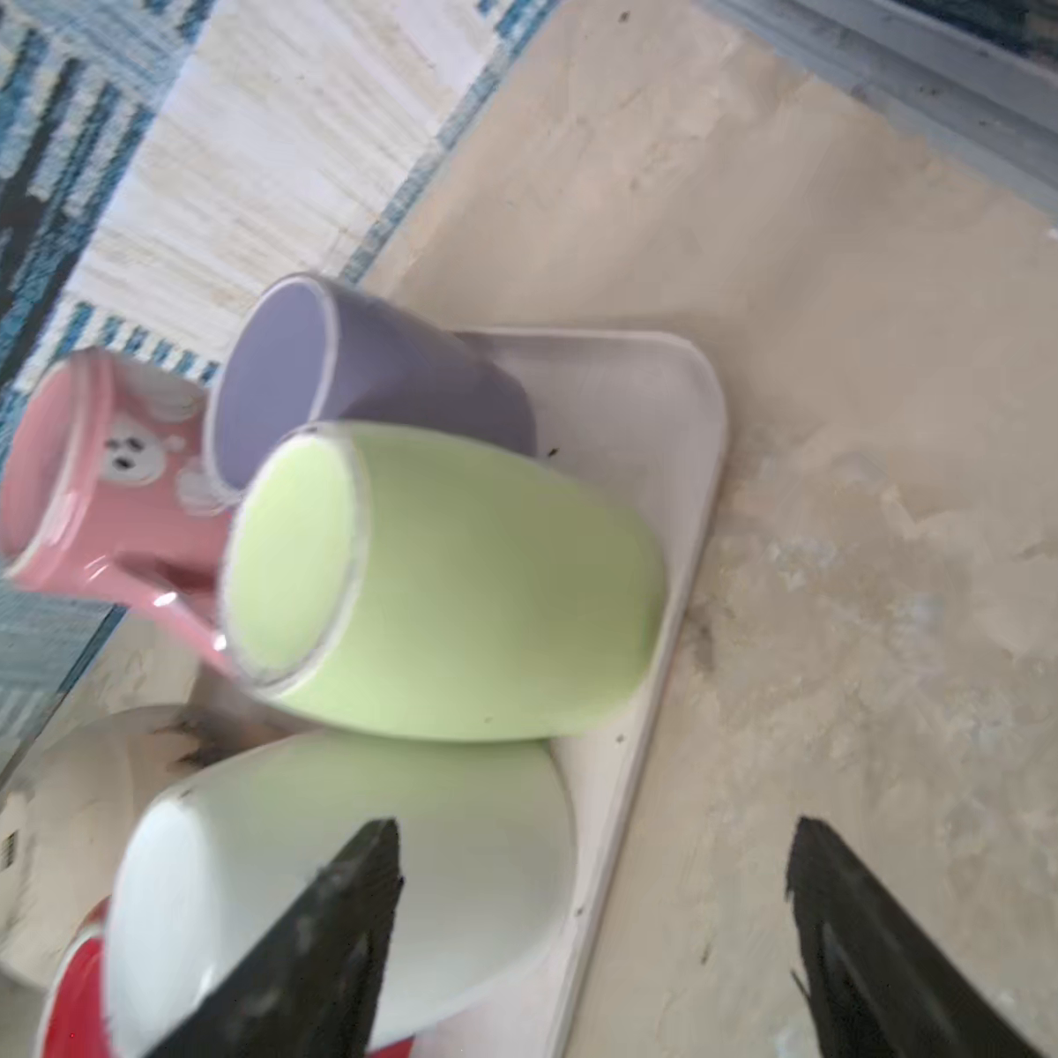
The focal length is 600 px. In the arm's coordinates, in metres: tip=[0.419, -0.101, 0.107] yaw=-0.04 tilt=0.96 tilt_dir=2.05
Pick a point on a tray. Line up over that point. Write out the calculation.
Tray: at (626, 394)
Going straight down, the gripper lands at: (777, 806)
Gap right in the picture ≈ -0.041 m
Gap up in the picture ≈ 0.130 m
Picture right, in the arm's axes = (cos(yaw), sin(yaw)) = (cos(-0.04), sin(-0.04)) = (0.999, -0.040)
Picture up, in the arm's axes = (-sin(yaw), cos(yaw)) = (0.040, 0.999)
Move = gap right × picture right + gap up × picture up = -0.041 × (0.999, -0.040) + 0.130 × (0.040, 0.999) = (-0.036, 0.132) m
Goal = tip + move = (0.419, -0.101) + (-0.036, 0.132) = (0.383, 0.031) m
Distance to move = √((-0.036)² + 0.132²) = 0.137 m
Already lined up (within 0.02 m)? 0.137 ≥ 0.02, so no
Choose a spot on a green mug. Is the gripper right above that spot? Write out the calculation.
Green mug: at (443, 589)
Going straight down, the gripper lands at: (777, 806)
Gap right in the picture ≈ -0.036 m
Gap up in the picture ≈ 0.045 m
Picture right, in the arm's axes = (cos(yaw), sin(yaw)) = (cos(-0.04), sin(-0.04)) = (0.999, -0.040)
Picture up, in the arm's axes = (-sin(yaw), cos(yaw)) = (0.040, 0.999)
Move = gap right × picture right + gap up × picture up = -0.036 × (0.999, -0.040) + 0.045 × (0.040, 0.999) = (-0.034, 0.046) m
Goal = tip + move = (0.419, -0.101) + (-0.034, 0.046) = (0.385, -0.055) m
Distance to move = √((-0.034)² + 0.046²) = 0.057 m
Lined up (within 0.02 m)? 0.057 ≥ 0.02, so no
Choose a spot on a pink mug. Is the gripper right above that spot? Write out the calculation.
Pink mug: at (108, 509)
Going straight down, the gripper lands at: (777, 806)
Gap right in the picture ≈ -0.174 m
Gap up in the picture ≈ 0.084 m
Picture right, in the arm's axes = (cos(yaw), sin(yaw)) = (cos(-0.04), sin(-0.04)) = (0.999, -0.040)
Picture up, in the arm's axes = (-sin(yaw), cos(yaw)) = (0.040, 0.999)
Move = gap right × picture right + gap up × picture up = -0.174 × (0.999, -0.040) + 0.084 × (0.040, 0.999) = (-0.170, 0.091) m
Goal = tip + move = (0.419, -0.101) + (-0.170, 0.091) = (0.249, -0.010) m
Distance to move = √((-0.170)² + 0.091²) = 0.193 m
Lined up (within 0.02 m)? 0.193 ≥ 0.02, so no
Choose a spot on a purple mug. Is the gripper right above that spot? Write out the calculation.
Purple mug: at (332, 354)
Going straight down, the gripper lands at: (777, 806)
Gap right in the picture ≈ -0.086 m
Gap up in the picture ≈ 0.116 m
Picture right, in the arm's axes = (cos(yaw), sin(yaw)) = (cos(-0.04), sin(-0.04)) = (0.999, -0.040)
Picture up, in the arm's axes = (-sin(yaw), cos(yaw)) = (0.040, 0.999)
Move = gap right × picture right + gap up × picture up = -0.086 × (0.999, -0.040) + 0.116 × (0.040, 0.999) = (-0.081, 0.119) m
Goal = tip + move = (0.419, -0.101) + (-0.081, 0.119) = (0.338, 0.018) m
Distance to move = √((-0.081)² + 0.119²) = 0.144 m
Lined up (within 0.02 m)? 0.144 ≥ 0.02, so no
